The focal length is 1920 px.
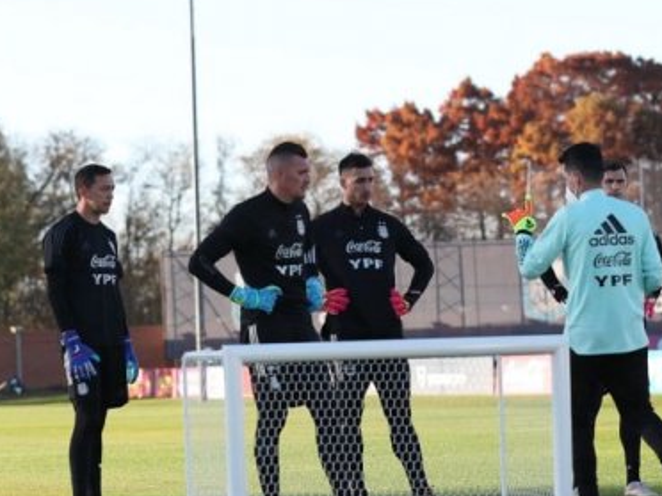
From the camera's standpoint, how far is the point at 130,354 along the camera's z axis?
42.1ft

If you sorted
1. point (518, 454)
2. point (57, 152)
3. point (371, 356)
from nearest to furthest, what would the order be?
point (371, 356) → point (518, 454) → point (57, 152)

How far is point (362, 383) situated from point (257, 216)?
1230mm

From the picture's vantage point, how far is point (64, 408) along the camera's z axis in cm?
4792

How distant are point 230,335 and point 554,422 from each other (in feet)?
179

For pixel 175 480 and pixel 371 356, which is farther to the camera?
pixel 175 480

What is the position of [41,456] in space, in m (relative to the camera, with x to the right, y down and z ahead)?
(-3.43, 2.47, 22.81)

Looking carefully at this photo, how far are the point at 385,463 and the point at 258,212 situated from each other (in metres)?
2.60

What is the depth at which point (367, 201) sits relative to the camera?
11795 millimetres

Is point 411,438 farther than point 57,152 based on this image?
No

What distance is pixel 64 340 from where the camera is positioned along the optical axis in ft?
40.0

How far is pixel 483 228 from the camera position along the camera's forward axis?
78.0 m

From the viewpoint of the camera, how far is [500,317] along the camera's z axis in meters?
67.1

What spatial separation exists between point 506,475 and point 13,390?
5642 cm

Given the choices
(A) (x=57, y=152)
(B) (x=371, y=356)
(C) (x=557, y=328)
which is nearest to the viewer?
(B) (x=371, y=356)

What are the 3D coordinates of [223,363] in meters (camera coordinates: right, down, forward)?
(-0.54, 0.58, 9.63)

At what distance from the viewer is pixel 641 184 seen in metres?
66.4

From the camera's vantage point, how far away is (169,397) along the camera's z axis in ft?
182

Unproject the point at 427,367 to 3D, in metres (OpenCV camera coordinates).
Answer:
(2.22, 2.73, 43.95)

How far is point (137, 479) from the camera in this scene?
17.6m

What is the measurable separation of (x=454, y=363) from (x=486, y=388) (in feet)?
5.10

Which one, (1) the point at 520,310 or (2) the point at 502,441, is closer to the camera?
(2) the point at 502,441

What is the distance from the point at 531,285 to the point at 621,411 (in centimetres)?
5451
